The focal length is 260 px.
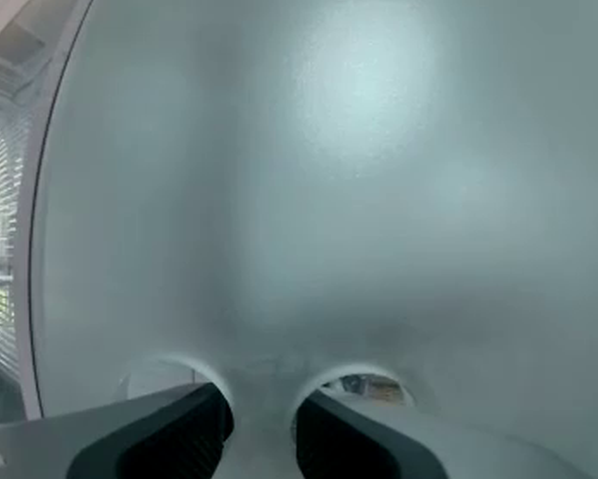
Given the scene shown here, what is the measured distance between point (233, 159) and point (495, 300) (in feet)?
0.955

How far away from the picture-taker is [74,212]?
32.3cm

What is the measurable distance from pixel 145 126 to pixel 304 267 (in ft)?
0.933

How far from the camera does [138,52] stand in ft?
1.066

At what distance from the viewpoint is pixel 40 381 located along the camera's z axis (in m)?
0.309

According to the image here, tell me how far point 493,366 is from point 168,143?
43.3cm

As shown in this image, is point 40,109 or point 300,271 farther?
point 40,109

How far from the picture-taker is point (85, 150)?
33.0cm

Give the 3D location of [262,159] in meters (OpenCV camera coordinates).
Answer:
(-0.037, -0.086, 0.271)

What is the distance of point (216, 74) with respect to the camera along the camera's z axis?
291 millimetres

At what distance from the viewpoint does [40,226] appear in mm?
340

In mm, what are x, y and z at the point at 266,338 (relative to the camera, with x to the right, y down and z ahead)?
(-32, 100, 250)

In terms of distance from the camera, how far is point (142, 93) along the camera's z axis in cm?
31.3

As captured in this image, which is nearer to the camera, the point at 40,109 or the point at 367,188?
the point at 367,188

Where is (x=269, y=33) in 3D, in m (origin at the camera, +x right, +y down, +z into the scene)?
(-0.030, -0.263, 0.287)

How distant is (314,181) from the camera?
0.258 m

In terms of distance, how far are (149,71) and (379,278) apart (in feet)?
1.369

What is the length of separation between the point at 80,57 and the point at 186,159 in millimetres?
416

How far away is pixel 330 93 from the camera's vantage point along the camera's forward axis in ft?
0.868

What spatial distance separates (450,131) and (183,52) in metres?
0.351
